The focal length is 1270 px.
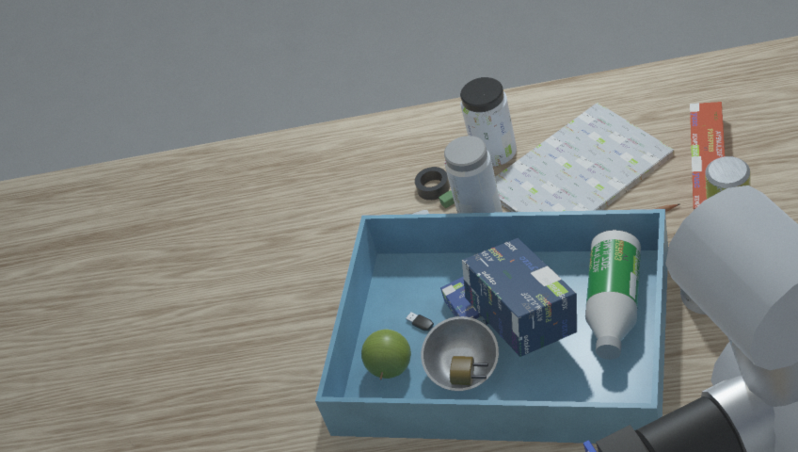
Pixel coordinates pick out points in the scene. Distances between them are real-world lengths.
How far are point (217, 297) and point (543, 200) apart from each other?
0.471 metres

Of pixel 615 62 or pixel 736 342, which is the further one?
pixel 615 62

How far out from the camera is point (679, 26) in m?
3.124

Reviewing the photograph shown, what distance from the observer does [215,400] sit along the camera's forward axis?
163.7 centimetres

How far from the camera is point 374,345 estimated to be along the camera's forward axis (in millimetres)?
1562

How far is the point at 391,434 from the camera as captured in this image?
153.5cm

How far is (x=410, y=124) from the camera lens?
1.918 meters

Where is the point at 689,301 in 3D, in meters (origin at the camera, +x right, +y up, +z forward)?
(0.359, -0.094, 1.564)

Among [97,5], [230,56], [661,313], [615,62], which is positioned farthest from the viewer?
[97,5]

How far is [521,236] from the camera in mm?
1671

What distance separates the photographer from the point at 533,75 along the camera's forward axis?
3116mm

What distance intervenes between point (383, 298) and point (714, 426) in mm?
714

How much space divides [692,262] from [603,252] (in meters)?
0.617

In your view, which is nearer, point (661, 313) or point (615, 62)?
point (661, 313)

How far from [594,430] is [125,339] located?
2.202 ft

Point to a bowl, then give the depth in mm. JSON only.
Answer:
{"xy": [458, 344], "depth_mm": 1590}

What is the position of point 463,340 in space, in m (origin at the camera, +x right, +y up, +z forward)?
(0.081, -0.144, 1.591)

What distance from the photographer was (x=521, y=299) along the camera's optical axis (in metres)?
1.500
